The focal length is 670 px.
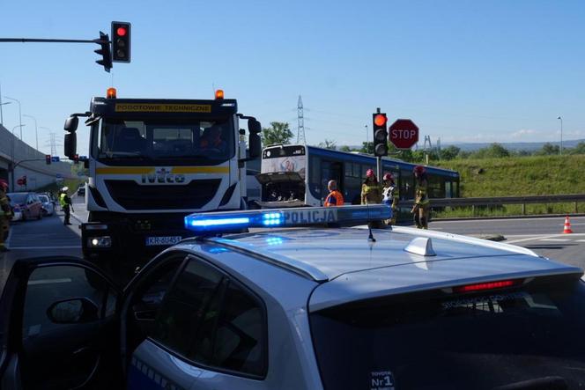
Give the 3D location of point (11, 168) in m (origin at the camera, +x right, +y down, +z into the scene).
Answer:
(-27.65, -2.60, 66.31)

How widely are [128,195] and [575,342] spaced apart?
348 inches

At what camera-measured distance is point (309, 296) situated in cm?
236

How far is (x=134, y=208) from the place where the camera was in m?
10.7

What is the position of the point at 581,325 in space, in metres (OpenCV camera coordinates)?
(1.18, 0.53, 2.75)

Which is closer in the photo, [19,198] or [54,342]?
[54,342]

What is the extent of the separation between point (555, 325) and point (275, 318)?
1.16 meters

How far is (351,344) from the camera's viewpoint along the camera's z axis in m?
2.27

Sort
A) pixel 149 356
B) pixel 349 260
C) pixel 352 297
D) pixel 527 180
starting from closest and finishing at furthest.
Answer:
1. pixel 352 297
2. pixel 349 260
3. pixel 149 356
4. pixel 527 180

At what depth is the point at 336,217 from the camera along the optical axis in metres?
3.81

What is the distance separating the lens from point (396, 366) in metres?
2.32

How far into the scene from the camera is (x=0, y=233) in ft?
57.9

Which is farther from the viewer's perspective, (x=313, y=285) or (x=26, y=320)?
(x=26, y=320)

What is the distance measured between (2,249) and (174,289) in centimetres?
1623

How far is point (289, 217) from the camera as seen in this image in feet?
12.4

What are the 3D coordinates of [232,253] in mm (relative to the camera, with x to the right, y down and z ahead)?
(-278, 268, 3100)

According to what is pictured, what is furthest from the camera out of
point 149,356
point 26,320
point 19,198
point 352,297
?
point 19,198

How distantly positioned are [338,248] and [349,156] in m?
26.4

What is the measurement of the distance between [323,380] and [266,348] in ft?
1.03

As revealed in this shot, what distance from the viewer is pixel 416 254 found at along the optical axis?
2859mm

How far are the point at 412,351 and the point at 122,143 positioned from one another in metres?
9.16

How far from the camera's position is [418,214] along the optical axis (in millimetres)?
15781

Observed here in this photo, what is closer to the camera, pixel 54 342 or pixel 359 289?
pixel 359 289
